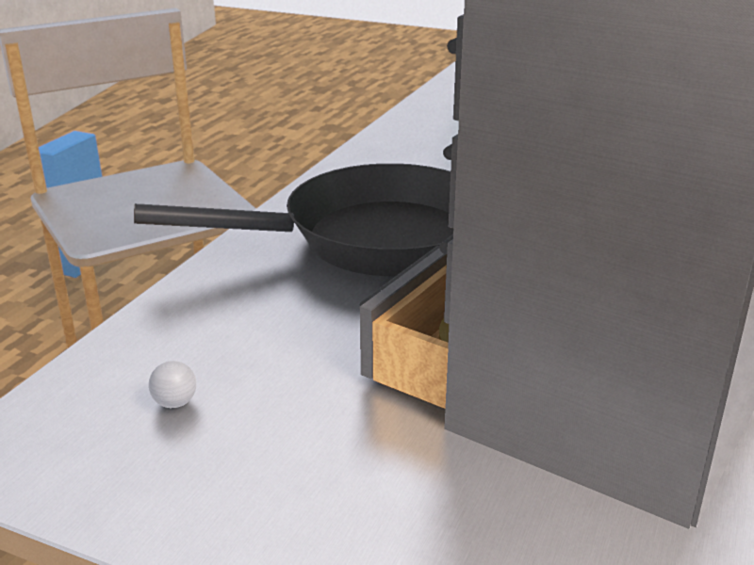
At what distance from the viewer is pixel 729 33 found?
48.1cm

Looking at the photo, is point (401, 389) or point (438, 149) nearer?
point (401, 389)

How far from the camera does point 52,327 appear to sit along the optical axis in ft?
8.134

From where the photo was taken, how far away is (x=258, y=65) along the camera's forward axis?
4.799 meters

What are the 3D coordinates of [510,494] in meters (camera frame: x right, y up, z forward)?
(0.100, -0.159, 0.663)

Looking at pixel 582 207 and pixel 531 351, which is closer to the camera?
pixel 582 207

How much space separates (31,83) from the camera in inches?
80.32

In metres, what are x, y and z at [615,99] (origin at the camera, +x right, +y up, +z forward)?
(0.144, 0.110, 0.532)

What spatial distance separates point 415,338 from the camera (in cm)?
72.7

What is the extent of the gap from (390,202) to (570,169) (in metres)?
0.559

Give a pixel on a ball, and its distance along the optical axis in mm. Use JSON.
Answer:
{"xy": [172, 384], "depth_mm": 732}

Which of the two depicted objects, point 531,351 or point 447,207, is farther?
point 447,207

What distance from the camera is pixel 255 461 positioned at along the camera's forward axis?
2.281 feet

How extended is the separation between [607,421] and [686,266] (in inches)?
5.50

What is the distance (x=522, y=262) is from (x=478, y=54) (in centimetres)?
14.6

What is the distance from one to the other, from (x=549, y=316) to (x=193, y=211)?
470 millimetres

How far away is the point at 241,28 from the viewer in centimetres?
552.5

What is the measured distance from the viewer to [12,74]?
200.4 cm
